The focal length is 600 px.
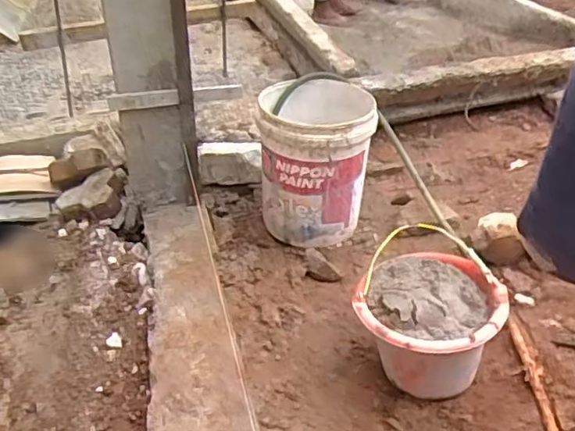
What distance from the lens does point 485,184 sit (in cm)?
175.4

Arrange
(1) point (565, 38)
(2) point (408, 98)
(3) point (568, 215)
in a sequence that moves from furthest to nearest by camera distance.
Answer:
(1) point (565, 38) → (2) point (408, 98) → (3) point (568, 215)

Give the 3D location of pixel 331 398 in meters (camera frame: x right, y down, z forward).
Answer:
(0.086, 0.355, 1.160)

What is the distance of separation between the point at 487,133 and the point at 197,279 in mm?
1080

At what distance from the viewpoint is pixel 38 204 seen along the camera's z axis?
1713 mm

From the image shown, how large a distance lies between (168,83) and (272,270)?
518 mm

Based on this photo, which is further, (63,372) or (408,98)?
(408,98)

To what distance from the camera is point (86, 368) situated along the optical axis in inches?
50.17

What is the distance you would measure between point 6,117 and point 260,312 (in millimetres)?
1286

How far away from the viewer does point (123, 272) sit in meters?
1.49

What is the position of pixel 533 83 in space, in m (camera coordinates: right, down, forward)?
(0.825, -0.443, 2.001)

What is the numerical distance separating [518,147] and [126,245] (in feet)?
4.07

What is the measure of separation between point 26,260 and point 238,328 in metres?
0.63

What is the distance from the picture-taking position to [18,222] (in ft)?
5.47

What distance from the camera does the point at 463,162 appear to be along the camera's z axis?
1844 millimetres

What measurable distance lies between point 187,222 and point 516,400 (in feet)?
2.93

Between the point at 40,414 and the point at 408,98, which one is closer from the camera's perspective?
the point at 40,414

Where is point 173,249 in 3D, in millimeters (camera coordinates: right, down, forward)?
(-287, 86, 1508)

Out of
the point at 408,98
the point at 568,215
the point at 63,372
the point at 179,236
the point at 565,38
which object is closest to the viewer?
the point at 568,215

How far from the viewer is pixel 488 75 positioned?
196.2 centimetres

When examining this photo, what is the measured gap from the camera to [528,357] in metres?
1.18

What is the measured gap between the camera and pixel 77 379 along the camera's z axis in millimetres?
1250

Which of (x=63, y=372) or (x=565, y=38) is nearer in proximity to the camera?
(x=63, y=372)
